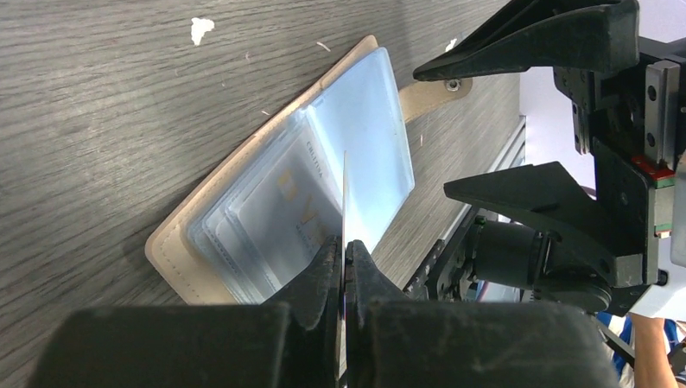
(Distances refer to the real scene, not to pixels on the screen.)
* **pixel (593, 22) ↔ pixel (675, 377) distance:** 125.1 cm
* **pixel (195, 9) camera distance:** 11.9 cm
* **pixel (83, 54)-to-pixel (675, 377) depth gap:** 84.9 cm
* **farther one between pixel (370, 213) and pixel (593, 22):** pixel (370, 213)
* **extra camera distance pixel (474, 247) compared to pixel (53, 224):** 26.4 cm
